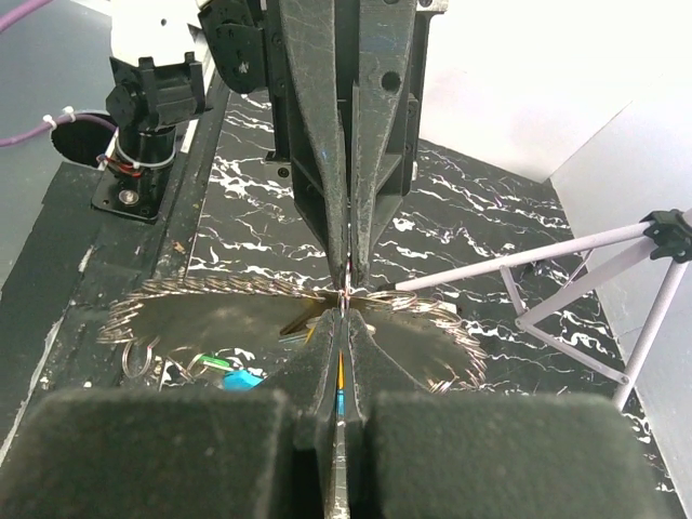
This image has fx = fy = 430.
Q: Point [71, 245] is how far from the camera?
Options: 431 millimetres | 619 millimetres | 301 millimetres
A: 431 millimetres
Q: Point [380, 22] is how far from the camera?
Options: 50 millimetres | 163 millimetres | 74 millimetres | 110 millimetres
A: 163 millimetres
Q: Point [142, 31] is how far from the camera?
Options: 733 millimetres | 1407 millimetres | 382 millimetres | 2700 millimetres
A: 382 millimetres
